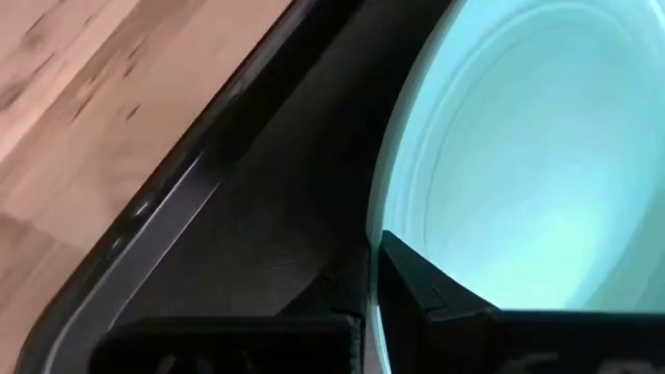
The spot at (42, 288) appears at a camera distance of 13.0 centimeters.
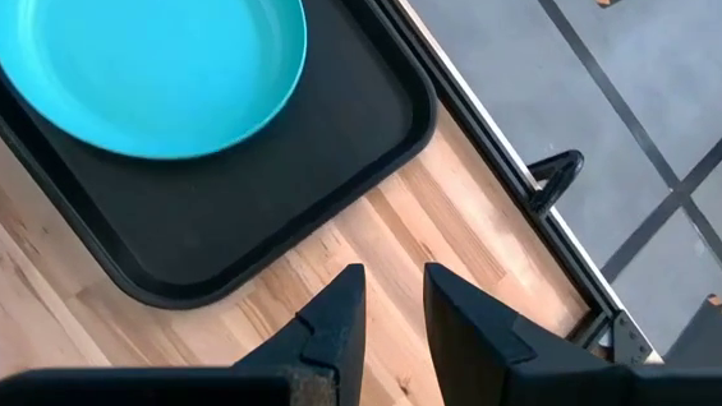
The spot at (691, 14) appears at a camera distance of 194.6 centimeters.
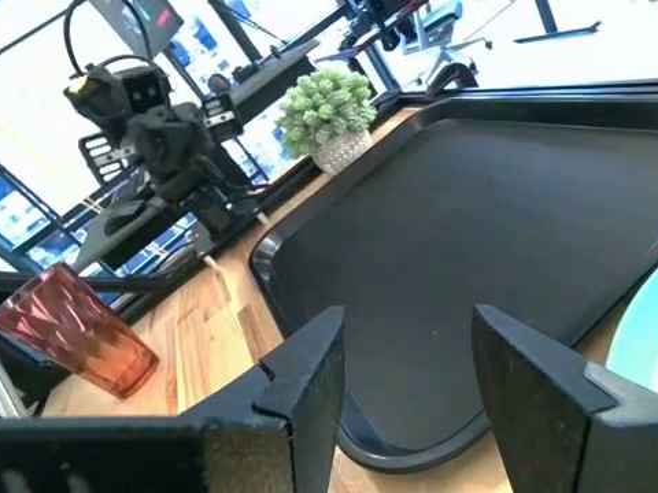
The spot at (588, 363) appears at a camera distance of 7.0 centimeters.
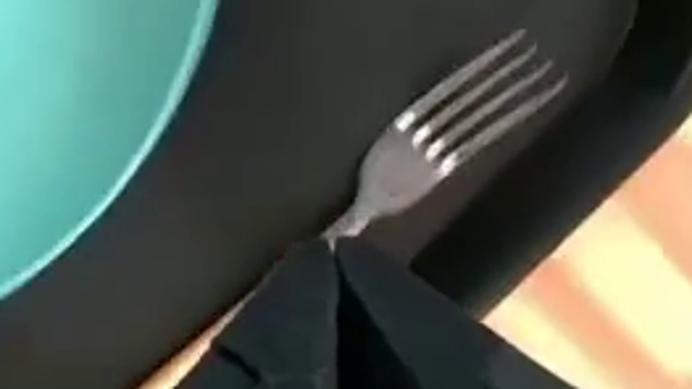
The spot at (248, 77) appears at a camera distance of 24.9 centimeters.
